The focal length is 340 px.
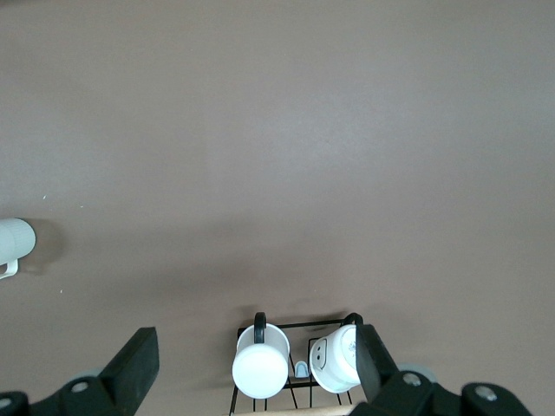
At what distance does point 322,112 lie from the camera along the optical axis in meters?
0.61

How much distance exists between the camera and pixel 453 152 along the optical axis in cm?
62.4

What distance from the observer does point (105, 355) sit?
0.67 meters

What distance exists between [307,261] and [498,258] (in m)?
0.37

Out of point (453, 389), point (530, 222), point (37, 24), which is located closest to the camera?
point (37, 24)

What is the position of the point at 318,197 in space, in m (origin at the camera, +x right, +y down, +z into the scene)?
(0.073, -0.023, 0.631)

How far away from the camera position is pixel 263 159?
2.037 ft

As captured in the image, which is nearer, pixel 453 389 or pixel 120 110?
pixel 120 110

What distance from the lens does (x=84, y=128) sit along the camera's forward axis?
2.000ft

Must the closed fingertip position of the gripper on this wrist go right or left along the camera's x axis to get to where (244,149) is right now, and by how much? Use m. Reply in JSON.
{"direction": "left", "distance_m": 0.055}

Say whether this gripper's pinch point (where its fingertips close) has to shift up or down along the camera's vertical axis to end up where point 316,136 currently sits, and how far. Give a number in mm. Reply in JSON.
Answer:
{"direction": "up", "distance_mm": 194}

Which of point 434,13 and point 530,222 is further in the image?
point 530,222

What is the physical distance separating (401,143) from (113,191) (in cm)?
54.3

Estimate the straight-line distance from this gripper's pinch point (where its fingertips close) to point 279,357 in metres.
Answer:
0.38

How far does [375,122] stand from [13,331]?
0.81 m

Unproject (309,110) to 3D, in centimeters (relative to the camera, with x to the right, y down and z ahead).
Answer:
(5.4, -18.0, 61.1)

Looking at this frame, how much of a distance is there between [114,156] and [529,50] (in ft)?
2.56

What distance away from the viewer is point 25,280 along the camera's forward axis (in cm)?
64.3

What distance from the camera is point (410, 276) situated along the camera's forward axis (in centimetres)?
65.2

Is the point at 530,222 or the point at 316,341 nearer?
the point at 316,341

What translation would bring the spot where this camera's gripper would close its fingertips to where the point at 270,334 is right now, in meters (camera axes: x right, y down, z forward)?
(-0.004, 0.148, 0.389)

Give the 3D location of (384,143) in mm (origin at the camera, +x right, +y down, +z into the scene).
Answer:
(194, -122, 620)

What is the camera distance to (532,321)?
2.186 feet

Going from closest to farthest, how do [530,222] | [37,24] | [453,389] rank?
[37,24]
[530,222]
[453,389]

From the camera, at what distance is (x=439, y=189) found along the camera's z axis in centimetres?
63.2

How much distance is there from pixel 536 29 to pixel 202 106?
61.5cm

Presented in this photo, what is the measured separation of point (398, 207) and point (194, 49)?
47.2 centimetres
